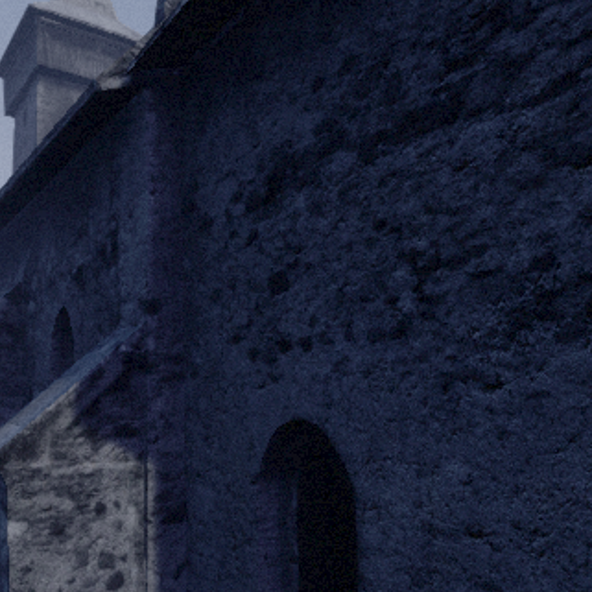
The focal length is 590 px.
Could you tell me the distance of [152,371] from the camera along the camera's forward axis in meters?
4.99

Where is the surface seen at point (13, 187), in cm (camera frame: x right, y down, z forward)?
(-373, -144, 738)

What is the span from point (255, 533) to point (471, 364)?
85.1 inches

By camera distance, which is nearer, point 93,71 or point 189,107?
point 189,107

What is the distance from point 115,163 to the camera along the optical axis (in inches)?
228

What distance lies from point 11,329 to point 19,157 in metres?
12.8

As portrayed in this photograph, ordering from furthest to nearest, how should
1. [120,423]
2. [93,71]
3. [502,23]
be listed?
[93,71] > [120,423] > [502,23]

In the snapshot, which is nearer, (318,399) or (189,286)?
(318,399)

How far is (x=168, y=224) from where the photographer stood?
5.28 meters

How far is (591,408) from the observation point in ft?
8.64

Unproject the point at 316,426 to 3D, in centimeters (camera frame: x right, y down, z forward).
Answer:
(11, 92, 413)

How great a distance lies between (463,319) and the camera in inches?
122

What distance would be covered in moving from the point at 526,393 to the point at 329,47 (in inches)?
96.9

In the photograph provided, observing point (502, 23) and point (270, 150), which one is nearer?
point (502, 23)

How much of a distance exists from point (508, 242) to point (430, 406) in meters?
0.88

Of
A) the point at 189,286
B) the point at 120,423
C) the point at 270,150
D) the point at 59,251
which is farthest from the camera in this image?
the point at 59,251

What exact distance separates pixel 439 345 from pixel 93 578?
3.38m

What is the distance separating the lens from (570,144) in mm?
2808

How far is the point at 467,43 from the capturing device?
3.24 metres

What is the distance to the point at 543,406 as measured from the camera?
2.78m

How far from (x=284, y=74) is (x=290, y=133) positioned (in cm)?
44

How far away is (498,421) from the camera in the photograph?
115 inches

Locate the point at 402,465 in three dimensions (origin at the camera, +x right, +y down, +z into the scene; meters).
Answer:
(0.55, 0.93, 3.30)
